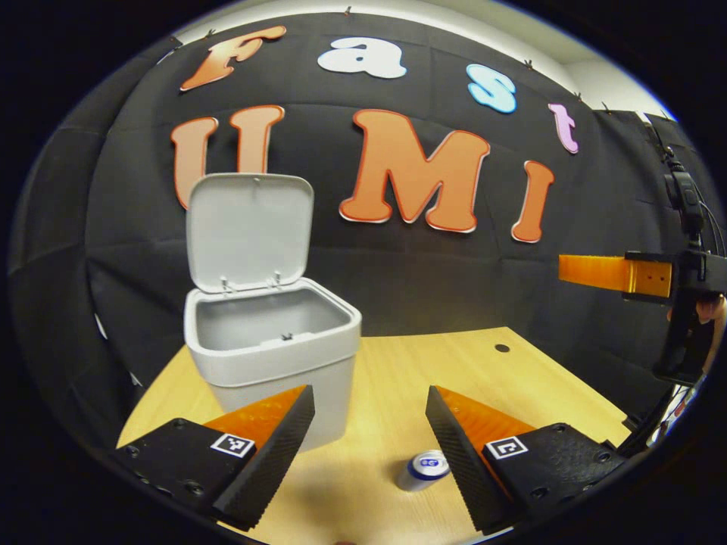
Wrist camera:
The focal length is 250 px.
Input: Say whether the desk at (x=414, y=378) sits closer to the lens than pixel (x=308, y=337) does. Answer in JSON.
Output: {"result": false}
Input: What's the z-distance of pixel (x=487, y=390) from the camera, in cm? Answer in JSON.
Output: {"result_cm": 48.1}
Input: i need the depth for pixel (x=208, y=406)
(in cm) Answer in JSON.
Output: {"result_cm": 39.0}
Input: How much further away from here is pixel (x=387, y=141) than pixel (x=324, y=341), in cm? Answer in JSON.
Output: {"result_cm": 23.2}
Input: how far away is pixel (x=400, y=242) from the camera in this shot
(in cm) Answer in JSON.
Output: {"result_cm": 61.1}
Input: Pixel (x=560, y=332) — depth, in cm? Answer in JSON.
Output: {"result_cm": 84.5}
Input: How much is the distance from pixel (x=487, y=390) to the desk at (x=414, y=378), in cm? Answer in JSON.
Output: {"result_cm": 19.6}
